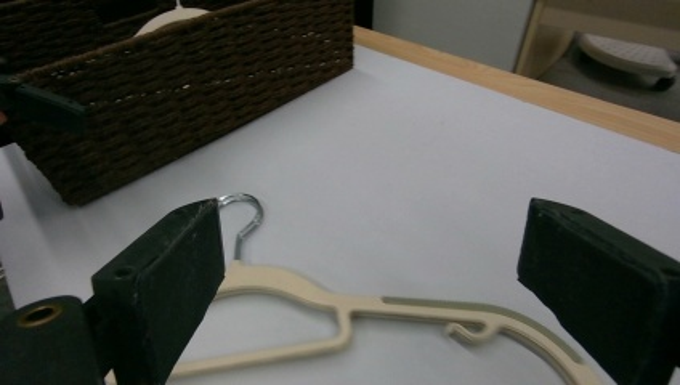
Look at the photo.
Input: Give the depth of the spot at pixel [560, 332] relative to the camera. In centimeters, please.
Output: 21.8 cm.
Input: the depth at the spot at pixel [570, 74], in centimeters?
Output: 160.1 cm.
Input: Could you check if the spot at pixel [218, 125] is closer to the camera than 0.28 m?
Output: No.
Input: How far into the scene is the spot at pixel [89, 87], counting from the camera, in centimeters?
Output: 28.5 cm.
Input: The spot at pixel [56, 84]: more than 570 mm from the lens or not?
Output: No.
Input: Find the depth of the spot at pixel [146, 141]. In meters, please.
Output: 0.334 m.
